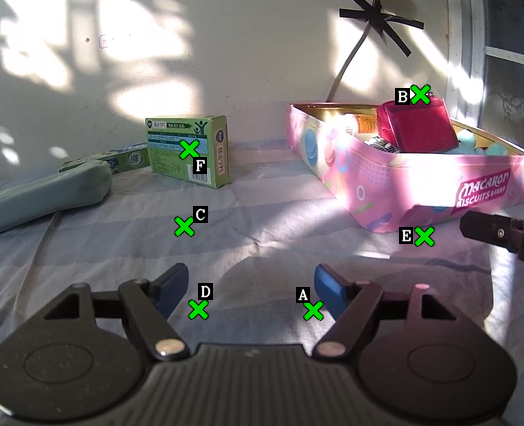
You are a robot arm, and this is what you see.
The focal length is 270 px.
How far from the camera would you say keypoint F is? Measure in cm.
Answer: In this image, the depth of keypoint F is roughly 30.3 cm.
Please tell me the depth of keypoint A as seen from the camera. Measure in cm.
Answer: In this image, the depth of keypoint A is roughly 16.0 cm.
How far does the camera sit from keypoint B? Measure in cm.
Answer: Judging by eye, keypoint B is 53.1 cm from the camera.
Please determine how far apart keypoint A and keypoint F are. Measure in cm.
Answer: The actual distance between keypoint A and keypoint F is close to 22.8 cm.
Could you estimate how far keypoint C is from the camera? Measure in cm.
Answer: Along the camera's viewing axis, keypoint C is 24.3 cm out.
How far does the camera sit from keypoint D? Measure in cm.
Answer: From the lens, keypoint D is about 16.2 cm away.
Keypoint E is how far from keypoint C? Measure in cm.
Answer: The distance from keypoint C to keypoint E is 22.1 cm.
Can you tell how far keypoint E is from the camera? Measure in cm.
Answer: Seen from the camera, keypoint E lies at a depth of 21.6 cm.
